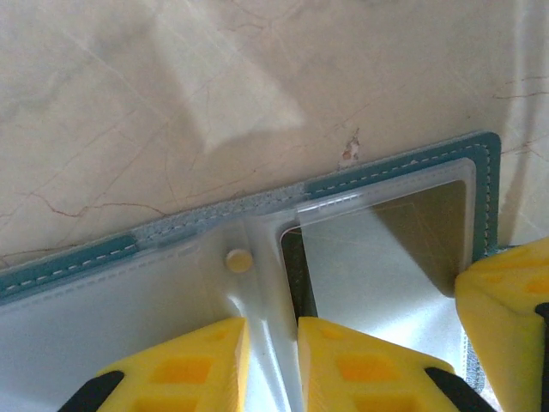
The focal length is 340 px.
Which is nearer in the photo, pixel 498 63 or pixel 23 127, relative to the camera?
pixel 23 127

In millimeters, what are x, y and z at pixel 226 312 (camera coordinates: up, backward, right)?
(-28, -89, -12)

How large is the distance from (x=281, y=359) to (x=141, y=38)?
0.09m

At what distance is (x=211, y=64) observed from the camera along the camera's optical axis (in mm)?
72

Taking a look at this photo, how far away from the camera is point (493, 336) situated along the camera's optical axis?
8.1 cm

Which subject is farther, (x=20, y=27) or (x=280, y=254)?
(x=280, y=254)

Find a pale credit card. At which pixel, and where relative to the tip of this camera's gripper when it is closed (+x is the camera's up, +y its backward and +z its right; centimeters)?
[377, 274], offset (1.6, -0.4, 3.0)

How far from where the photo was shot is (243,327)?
82mm

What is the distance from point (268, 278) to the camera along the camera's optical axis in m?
0.09

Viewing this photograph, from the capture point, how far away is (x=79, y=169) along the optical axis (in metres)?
0.07

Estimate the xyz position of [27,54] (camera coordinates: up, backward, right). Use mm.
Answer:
(29, -64, -46)

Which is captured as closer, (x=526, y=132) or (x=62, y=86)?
(x=62, y=86)

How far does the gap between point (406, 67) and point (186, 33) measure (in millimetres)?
52

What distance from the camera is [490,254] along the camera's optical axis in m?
0.11

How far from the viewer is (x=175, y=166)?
0.255 feet

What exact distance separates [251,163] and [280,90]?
0.02 metres

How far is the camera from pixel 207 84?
2.88 inches

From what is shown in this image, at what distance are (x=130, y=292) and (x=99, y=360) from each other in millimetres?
21
